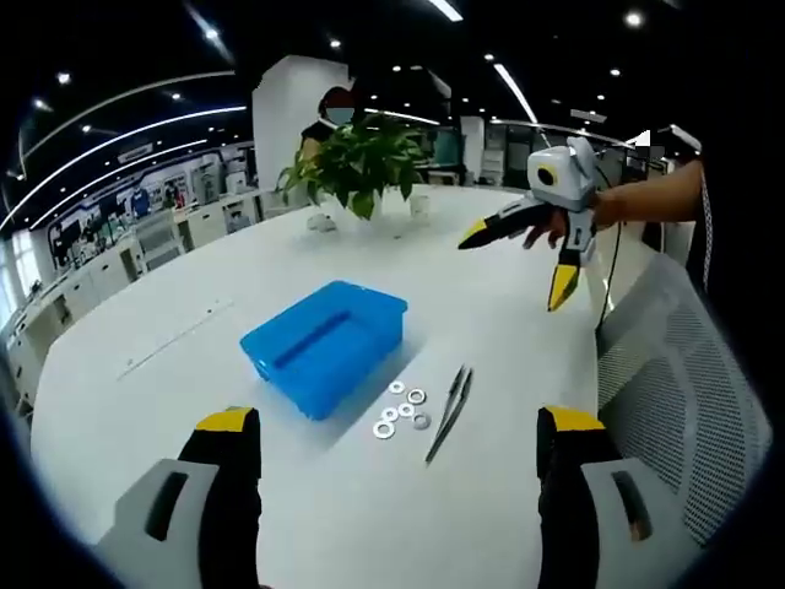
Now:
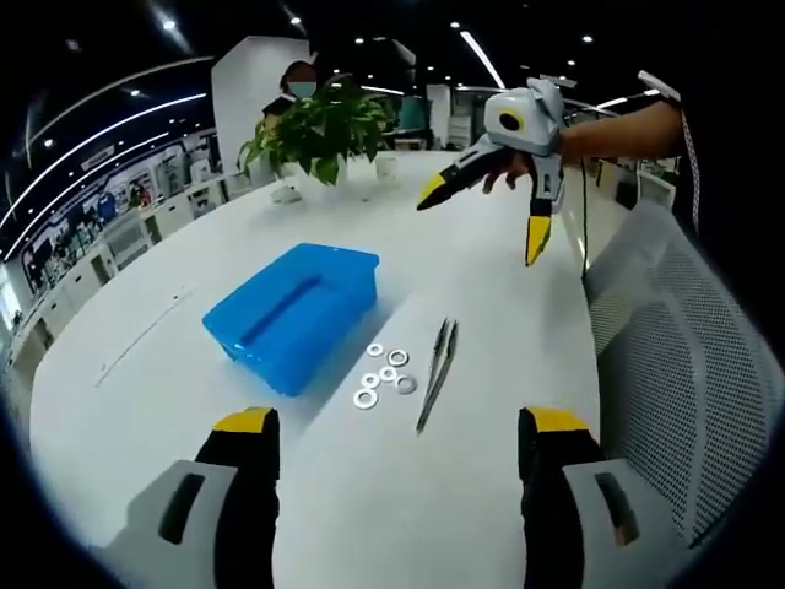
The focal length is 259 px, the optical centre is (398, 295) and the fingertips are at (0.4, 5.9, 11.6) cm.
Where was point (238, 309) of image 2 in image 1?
[274, 335]
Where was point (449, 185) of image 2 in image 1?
[489, 231]
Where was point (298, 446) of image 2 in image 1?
[319, 465]
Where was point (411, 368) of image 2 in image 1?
[427, 407]
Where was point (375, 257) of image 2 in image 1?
[404, 302]
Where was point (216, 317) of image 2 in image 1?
[253, 340]
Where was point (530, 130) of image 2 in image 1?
[564, 185]
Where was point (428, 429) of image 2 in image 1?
[437, 460]
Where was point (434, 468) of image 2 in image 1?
[438, 494]
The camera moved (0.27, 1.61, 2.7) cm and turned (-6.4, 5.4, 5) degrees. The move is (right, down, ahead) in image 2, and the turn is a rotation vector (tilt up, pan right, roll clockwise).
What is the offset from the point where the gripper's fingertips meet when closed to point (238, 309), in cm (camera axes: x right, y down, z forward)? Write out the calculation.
In image 1: (274, 335)
Lens distortion: too large to triangulate
Estimated depth ≈ 24.1 cm
Right of the camera ≈ -17.2 cm
Down from the camera ≈ 1.6 cm
From the fingertips = (right, down, depth) - fingertips = (-17.2, 1.6, 24.1) - (0.4, 5.9, 11.6) = (-17.6, -4.3, 12.5) cm
Between the fingers? no
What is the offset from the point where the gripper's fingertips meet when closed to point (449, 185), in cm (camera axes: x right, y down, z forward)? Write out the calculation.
In image 1: (489, 231)
Lens distortion: too large to triangulate
Estimated depth ≈ 27.3 cm
Right of the camera ≈ 5.8 cm
Down from the camera ≈ -12.5 cm
From the fingertips = (right, down, depth) - fingertips = (5.8, -12.5, 27.3) - (0.4, 5.9, 11.6) = (5.4, -18.4, 15.7) cm
Between the fingers? no
